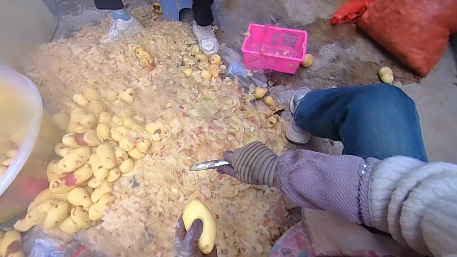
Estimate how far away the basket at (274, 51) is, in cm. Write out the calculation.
Edge pixels: (242, 44), (305, 54)
Physical span: about 31.1 cm
Span in pixels = sqrt((305 - 242)^2 + (54 - 44)^2) = 64 px
Focal length: about 210 px
Depth = focal length * physical span / span in pixels = 210 * 31.1 / 64 = 102.0 cm
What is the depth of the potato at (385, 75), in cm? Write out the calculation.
Edge pixels: (386, 66), (386, 83)
Physical span: about 7.7 cm
Span in pixels = 83 - 66 = 17 px
Depth = focal length * physical span / span in pixels = 210 * 7.7 / 17 = 95.1 cm
